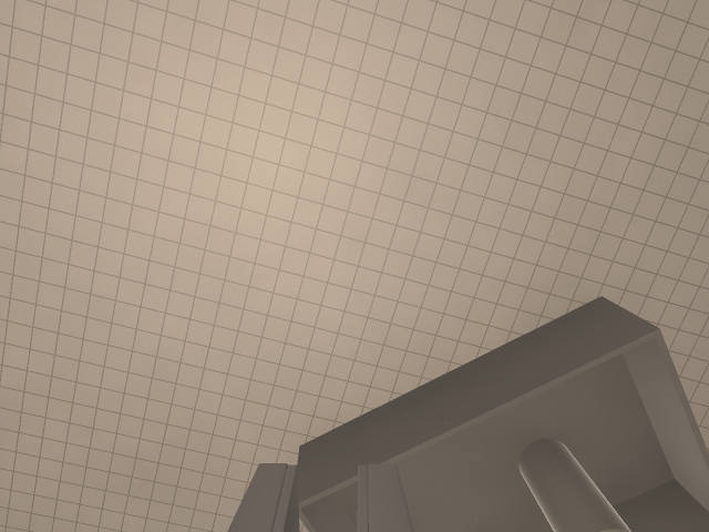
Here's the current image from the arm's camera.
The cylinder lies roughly 140 mm from the fingertips.
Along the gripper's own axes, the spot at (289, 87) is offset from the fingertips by 22 mm to the left, 107 mm up and 112 mm forward.
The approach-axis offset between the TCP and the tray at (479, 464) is 114 mm.
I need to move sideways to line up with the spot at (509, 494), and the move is 85 mm to the right.
